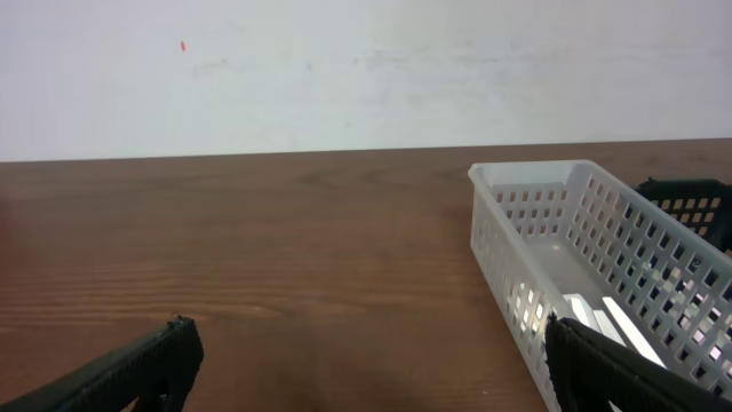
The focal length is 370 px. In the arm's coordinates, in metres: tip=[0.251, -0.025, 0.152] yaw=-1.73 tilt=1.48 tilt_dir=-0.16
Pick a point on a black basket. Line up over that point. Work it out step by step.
Black basket: at (694, 200)
Where the gripper would land: below the image
Error right in the image ≈ 0.310 m
Error up in the image ≈ 0.237 m
Image right, in the arm's axes = (cos(yaw), sin(yaw)) = (cos(-1.73), sin(-1.73)) = (-0.159, -0.987)
Image up, in the arm's axes = (-sin(yaw), cos(yaw)) = (0.987, -0.159)
Move = error right × image right + error up × image up = 0.310 × (-0.159, -0.987) + 0.237 × (0.987, -0.159) = (0.185, -0.344) m
New position = tip + move = (0.251, -0.025) + (0.185, -0.344) = (0.436, -0.369) m
Distance to move = √(0.185² + (-0.344)²) = 0.391 m
Already lined up (within 0.02 m)? 0.391 ≥ 0.02, so no
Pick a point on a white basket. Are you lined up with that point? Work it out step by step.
White basket: at (573, 236)
Where the gripper would land: below the image
Error right in the image ≈ 0.214 m
Error up in the image ≈ 0.249 m
Image right, in the arm's axes = (cos(yaw), sin(yaw)) = (cos(-1.73), sin(-1.73)) = (-0.159, -0.987)
Image up, in the arm's axes = (-sin(yaw), cos(yaw)) = (0.987, -0.159)
Move = error right × image right + error up × image up = 0.214 × (-0.159, -0.987) + 0.249 × (0.987, -0.159) = (0.212, -0.251) m
New position = tip + move = (0.251, -0.025) + (0.212, -0.251) = (0.463, -0.276) m
Distance to move = √(0.212² + (-0.251)²) = 0.329 m
Lined up (within 0.02 m)? 0.329 ≥ 0.02, so no
